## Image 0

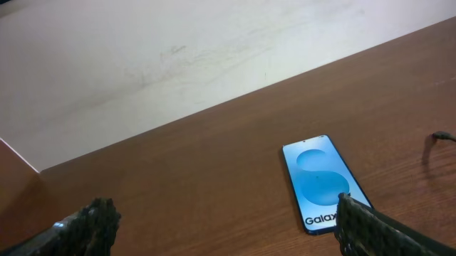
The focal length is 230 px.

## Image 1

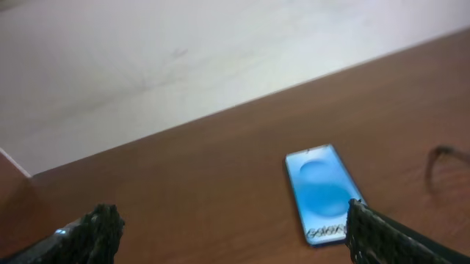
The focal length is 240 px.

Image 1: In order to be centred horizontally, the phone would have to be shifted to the left.
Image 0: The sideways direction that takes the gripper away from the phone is left.
